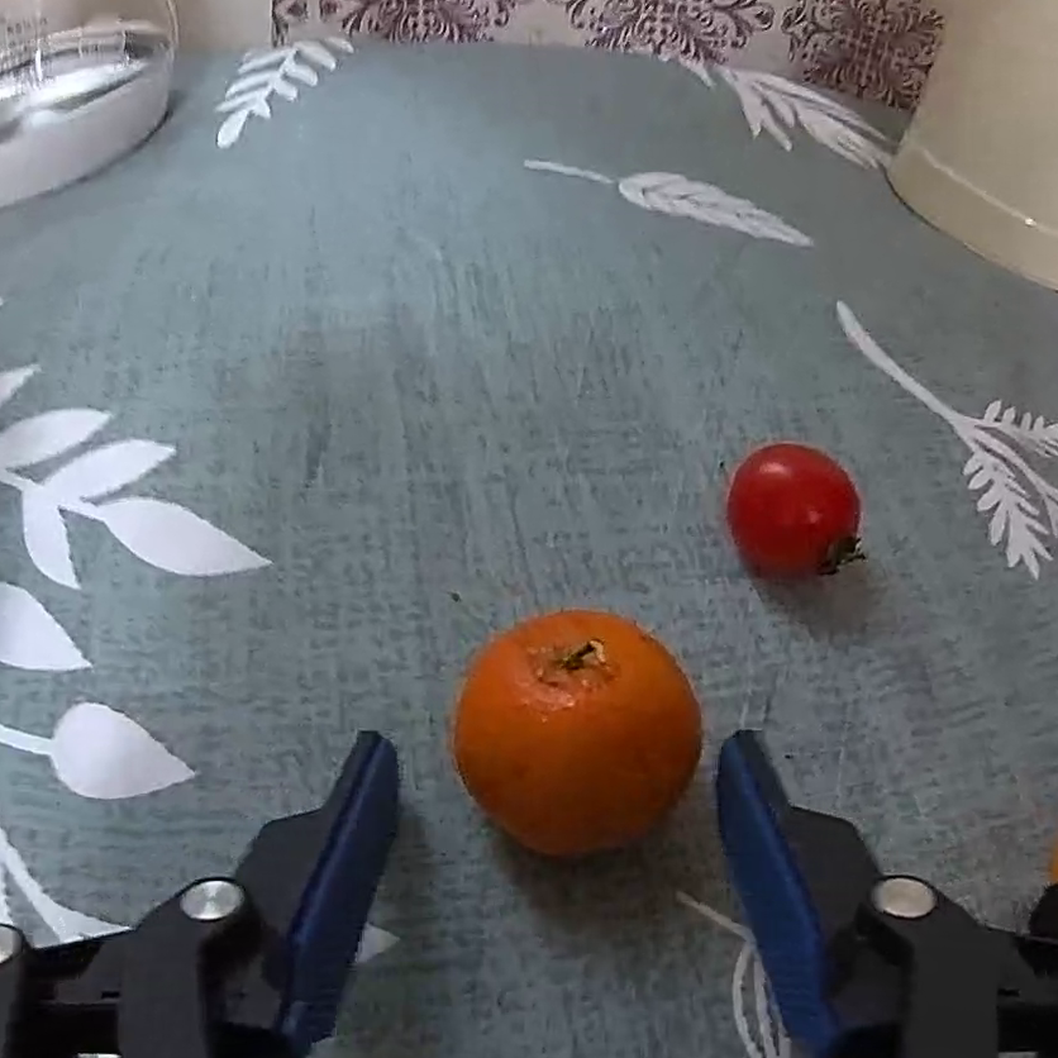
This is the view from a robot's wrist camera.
Query: If an outpainting tool extended the scene outward past the small red tomato located at (795, 506), away from the orange located at (576, 718), which border would grow, right or left? Return JSON.
Result: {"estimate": "right"}
Query: If only the left half of the picture were kept, would the small red tomato located at (795, 506) be cropped out? Return JSON.
Result: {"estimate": "yes"}
Query: In pixel coordinates where y counts downward from the top row, which of the orange located at (576, 718) or the small red tomato located at (795, 506) has the larger y value? Return JSON.
Result: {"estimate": "the orange"}
